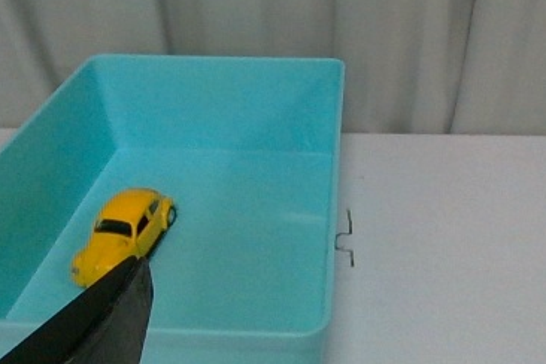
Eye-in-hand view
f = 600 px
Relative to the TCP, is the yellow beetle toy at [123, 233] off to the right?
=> no
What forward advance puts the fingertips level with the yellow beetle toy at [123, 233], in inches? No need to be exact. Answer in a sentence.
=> Along where the gripper points, the separation between its tips and the yellow beetle toy at [123, 233] is 10 in.
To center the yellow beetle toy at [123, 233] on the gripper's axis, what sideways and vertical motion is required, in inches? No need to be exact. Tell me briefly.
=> Go 6 in left and 8 in down.
